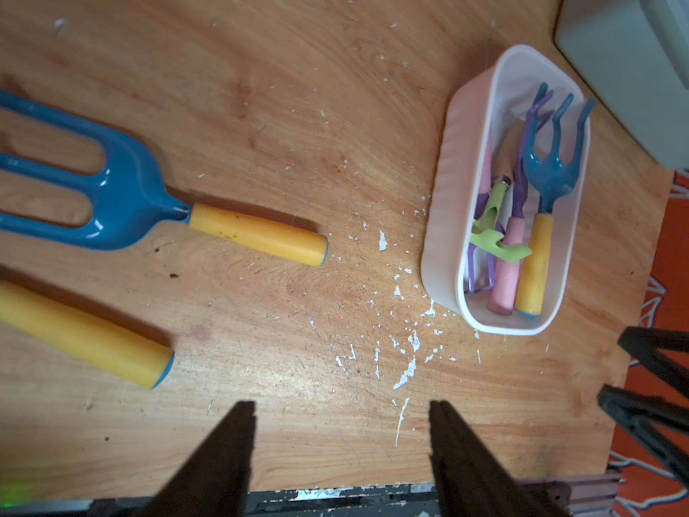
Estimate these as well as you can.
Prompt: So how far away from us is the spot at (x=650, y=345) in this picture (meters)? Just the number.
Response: 0.170

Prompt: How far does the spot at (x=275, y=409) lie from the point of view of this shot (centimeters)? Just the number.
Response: 25.1

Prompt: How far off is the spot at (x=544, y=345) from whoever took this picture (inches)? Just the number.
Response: 17.0

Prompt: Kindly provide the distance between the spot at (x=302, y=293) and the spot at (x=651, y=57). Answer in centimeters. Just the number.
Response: 46.9

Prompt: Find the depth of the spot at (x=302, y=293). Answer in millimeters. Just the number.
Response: 252

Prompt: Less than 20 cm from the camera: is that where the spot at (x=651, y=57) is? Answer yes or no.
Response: no

